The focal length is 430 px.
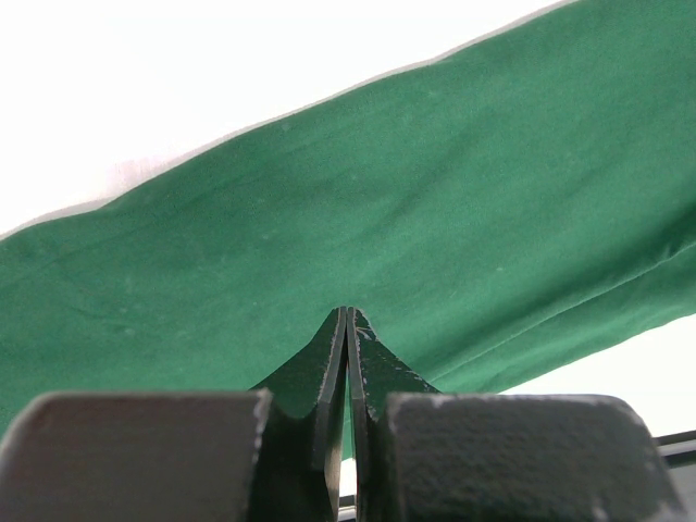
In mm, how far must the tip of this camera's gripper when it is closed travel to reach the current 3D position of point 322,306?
54

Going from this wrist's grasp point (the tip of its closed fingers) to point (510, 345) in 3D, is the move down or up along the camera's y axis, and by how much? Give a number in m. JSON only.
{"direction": "down", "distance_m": 0.026}

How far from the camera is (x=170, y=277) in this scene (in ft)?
0.590

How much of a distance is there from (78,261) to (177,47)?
0.303ft

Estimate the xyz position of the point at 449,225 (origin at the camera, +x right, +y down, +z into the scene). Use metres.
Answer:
(0.045, -0.019, 0.196)

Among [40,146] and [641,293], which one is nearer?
[40,146]

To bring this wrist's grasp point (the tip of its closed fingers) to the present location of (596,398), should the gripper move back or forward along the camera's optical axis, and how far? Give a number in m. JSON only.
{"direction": "back", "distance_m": 0.115}

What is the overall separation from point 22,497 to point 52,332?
187 mm

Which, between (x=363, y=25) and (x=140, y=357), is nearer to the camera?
(x=363, y=25)

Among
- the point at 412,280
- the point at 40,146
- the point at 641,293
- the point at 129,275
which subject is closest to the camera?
the point at 40,146

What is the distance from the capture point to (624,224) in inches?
8.53

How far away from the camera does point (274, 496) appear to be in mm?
39

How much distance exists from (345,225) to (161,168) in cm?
7.6

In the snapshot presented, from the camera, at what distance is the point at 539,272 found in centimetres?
21.9

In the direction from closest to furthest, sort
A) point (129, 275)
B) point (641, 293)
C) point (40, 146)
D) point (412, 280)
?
point (40, 146) → point (129, 275) → point (412, 280) → point (641, 293)

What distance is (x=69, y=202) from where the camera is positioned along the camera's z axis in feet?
0.528

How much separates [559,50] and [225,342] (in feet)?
0.628

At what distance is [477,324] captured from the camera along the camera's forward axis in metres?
0.226

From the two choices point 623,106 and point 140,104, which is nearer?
point 140,104

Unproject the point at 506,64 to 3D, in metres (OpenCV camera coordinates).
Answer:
(0.063, -0.082, 0.171)

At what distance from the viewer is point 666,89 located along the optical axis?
0.616 feet

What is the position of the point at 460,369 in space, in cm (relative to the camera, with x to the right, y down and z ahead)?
(6.2, 5.7, 24.1)

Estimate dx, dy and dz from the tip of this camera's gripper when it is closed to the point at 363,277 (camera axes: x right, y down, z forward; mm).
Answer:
(8, -12, 50)

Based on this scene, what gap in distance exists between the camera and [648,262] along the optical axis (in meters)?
0.231

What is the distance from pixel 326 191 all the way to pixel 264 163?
0.090ft

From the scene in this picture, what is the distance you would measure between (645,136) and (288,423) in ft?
0.736

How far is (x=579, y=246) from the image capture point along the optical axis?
217 millimetres
